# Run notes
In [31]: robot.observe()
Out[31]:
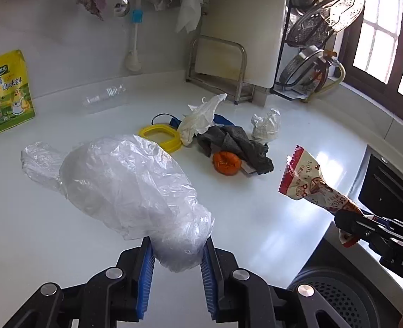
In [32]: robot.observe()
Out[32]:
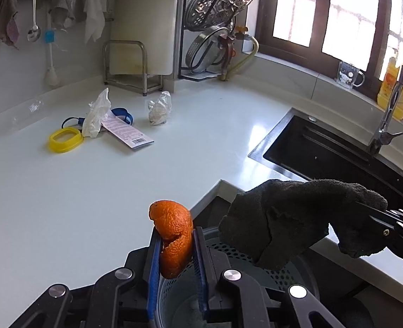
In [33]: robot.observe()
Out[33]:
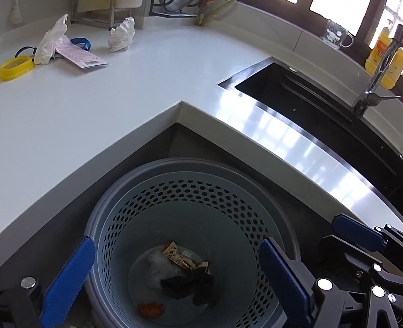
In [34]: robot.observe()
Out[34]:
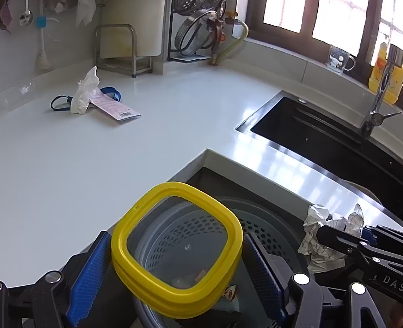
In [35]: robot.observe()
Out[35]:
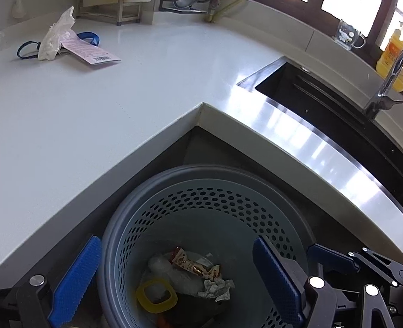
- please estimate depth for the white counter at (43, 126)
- Approx. 17.1 centimetres.
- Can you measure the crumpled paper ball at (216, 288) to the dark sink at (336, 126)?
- Approx. 58.7 centimetres.
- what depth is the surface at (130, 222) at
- Approx. 22.6 centimetres.
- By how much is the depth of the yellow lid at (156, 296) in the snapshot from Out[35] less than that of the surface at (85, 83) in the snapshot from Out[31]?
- 12.2 centimetres.
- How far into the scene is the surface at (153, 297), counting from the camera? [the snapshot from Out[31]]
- Approx. 16.8 centimetres.
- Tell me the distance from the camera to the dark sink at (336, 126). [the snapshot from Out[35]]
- Approx. 59.1 centimetres.
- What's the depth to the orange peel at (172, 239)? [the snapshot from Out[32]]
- Approx. 10.5 centimetres.
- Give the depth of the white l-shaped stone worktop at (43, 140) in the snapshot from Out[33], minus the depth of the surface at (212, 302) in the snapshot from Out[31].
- 10.9 centimetres.
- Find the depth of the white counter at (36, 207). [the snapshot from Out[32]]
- Approx. 24.3 centimetres.
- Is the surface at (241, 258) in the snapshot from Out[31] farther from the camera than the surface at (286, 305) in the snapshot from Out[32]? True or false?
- True.
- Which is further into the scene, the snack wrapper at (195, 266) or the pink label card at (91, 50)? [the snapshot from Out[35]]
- The snack wrapper.
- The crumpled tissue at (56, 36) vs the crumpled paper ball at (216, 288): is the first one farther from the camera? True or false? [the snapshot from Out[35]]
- False.
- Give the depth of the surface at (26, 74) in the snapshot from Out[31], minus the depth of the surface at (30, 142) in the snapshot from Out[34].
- 4.5 centimetres.
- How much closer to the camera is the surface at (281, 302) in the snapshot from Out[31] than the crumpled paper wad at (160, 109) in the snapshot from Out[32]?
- 38.6 centimetres.
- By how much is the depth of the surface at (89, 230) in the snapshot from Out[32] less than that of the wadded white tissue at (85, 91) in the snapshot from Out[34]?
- 14.5 centimetres.
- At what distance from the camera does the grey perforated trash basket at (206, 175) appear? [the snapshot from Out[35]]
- Approx. 28.5 centimetres.
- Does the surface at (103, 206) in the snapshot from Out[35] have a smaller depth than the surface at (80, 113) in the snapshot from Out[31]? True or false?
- True.
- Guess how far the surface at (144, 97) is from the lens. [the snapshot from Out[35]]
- Approx. 23.9 centimetres.
